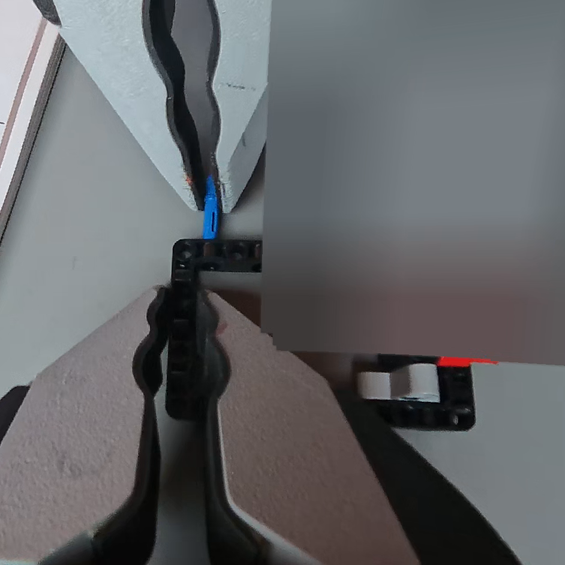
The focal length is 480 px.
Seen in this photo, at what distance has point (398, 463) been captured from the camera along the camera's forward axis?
0.08 m

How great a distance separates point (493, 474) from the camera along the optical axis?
0.505ft

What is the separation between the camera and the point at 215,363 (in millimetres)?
104

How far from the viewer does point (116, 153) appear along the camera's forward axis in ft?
0.54

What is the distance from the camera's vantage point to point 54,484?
6.6 centimetres

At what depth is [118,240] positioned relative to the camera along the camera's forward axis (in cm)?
15.3

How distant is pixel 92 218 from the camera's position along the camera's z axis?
0.504 feet

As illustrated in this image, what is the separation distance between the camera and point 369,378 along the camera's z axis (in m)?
0.14
